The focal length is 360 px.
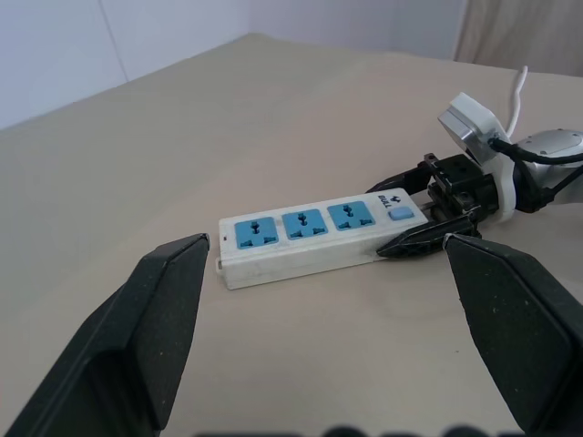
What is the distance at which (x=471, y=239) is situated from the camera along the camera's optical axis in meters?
0.09

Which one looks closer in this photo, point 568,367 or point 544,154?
point 568,367

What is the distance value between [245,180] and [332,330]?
219 millimetres

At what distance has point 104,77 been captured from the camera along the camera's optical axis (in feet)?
2.22

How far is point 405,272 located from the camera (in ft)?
0.98

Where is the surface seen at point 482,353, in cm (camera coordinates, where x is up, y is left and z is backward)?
(-3.2, -4.5, -8.4)

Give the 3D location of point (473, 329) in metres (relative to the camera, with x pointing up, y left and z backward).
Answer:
(-0.027, -0.045, -0.088)

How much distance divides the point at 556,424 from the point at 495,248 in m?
0.04

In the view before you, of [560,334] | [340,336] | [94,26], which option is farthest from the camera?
[94,26]

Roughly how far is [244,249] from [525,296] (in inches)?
9.29

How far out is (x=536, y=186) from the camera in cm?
27.8

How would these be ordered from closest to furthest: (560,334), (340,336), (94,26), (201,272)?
(560,334), (201,272), (340,336), (94,26)

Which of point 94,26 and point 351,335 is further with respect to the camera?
point 94,26

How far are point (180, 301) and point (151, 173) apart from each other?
16.01 inches

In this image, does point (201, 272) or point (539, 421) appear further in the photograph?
point (201, 272)

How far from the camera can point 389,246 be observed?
0.962ft

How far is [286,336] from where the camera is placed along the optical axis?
0.26 metres

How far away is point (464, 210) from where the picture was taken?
0.950 feet

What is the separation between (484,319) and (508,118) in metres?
0.53

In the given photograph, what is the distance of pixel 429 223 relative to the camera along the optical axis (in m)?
0.29

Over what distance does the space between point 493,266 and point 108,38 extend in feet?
2.55

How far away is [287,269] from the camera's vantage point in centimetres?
29.3

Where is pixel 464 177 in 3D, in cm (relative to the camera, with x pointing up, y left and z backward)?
(3.5, -14.5, -30.1)
